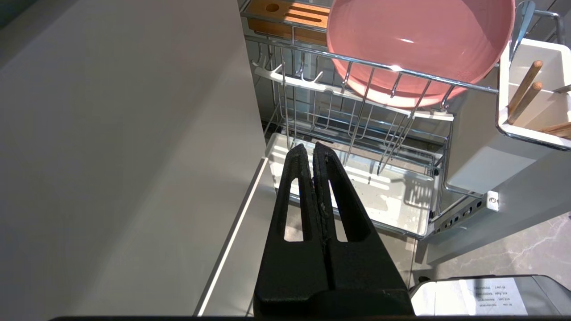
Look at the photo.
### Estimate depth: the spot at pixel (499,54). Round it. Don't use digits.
Thirty-two centimetres

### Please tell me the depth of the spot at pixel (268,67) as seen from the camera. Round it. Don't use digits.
Forty-nine centimetres

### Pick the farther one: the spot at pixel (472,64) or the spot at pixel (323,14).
The spot at pixel (323,14)

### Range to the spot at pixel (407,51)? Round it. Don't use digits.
Thirty-nine centimetres

